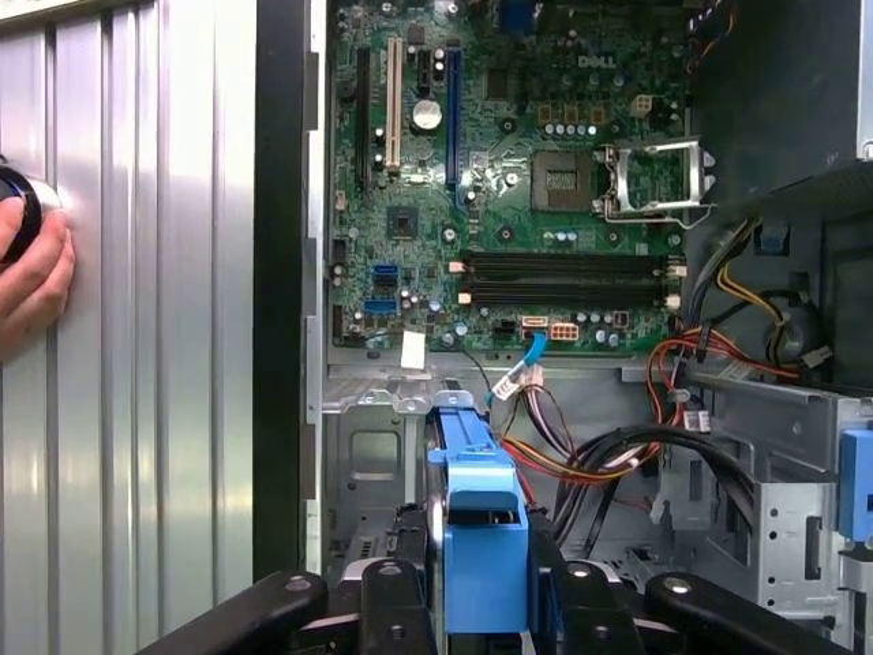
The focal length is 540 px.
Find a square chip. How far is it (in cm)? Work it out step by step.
Location: (562, 173)
Endpoints: (532, 181), (591, 181)
Apparent size = 591 - 532 = 59 px
Physical size ≈ 4.1 cm
Distance = focal length × physical size / apparent size = 540 × 4.1 / 59 = 37.5 cm
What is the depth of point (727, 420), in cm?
32.5
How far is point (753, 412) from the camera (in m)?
0.300
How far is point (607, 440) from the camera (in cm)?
34.5
